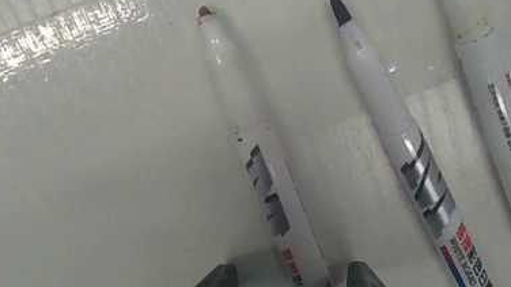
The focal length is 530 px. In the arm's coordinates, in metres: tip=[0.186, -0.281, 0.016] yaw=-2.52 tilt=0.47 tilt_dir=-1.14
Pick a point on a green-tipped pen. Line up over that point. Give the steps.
Green-tipped pen: at (498, 98)
Going straight down, the gripper lands at: (291, 273)
Offset right in the image ≈ 0.051 m
Offset up in the image ≈ 0.050 m
Image right, in the arm's axes = (cos(yaw), sin(yaw)) = (cos(-2.52), sin(-2.52)) = (-0.813, -0.582)
Image up, in the arm's axes = (-sin(yaw), cos(yaw)) = (0.582, -0.813)
Move = offset right × image right + offset up × image up = 0.051 × (-0.813, -0.582) + 0.050 × (0.582, -0.813) = (-0.012, -0.070) m
Target = tip + move = (0.186, -0.281) + (-0.012, -0.070) = (0.174, -0.351) m
Distance to move = √((-0.012)² + (-0.070)²) = 0.071 m
Already lined up (within 0.02 m)? 0.071 ≥ 0.02, so no
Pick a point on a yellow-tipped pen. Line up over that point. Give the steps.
Yellow-tipped pen: at (267, 180)
Going straight down, the gripper lands at: (291, 273)
Offset right in the image ≈ -0.007 m
Offset up in the image ≈ 0.028 m
Image right, in the arm's axes = (cos(yaw), sin(yaw)) = (cos(-2.52), sin(-2.52)) = (-0.813, -0.582)
Image up, in the arm's axes = (-sin(yaw), cos(yaw)) = (0.582, -0.813)
Move = offset right × image right + offset up × image up = -0.007 × (-0.813, -0.582) + 0.028 × (0.582, -0.813) = (0.022, -0.019) m
Target = tip + move = (0.186, -0.281) + (0.022, -0.019) = (0.208, -0.300) m
Distance to move = √(0.022² + (-0.019)²) = 0.029 m
Already lined up (within 0.02 m)? 0.029 ≥ 0.02, so no
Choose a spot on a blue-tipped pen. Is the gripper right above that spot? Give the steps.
Blue-tipped pen: at (417, 174)
Going straight down, the gripper lands at: (291, 273)
Offset right in the image ≈ 0.032 m
Offset up in the image ≈ 0.030 m
Image right, in the arm's axes = (cos(yaw), sin(yaw)) = (cos(-2.52), sin(-2.52)) = (-0.813, -0.582)
Image up, in the arm's axes = (-sin(yaw), cos(yaw)) = (0.582, -0.813)
Move = offset right × image right + offset up × image up = 0.032 × (-0.813, -0.582) + 0.030 × (0.582, -0.813) = (-0.009, -0.043) m
Target = tip + move = (0.186, -0.281) + (-0.009, -0.043) = (0.177, -0.324) m
Distance to move = √((-0.009)² + (-0.043)²) = 0.044 m
Lined up (within 0.02 m)? 0.044 ≥ 0.02, so no
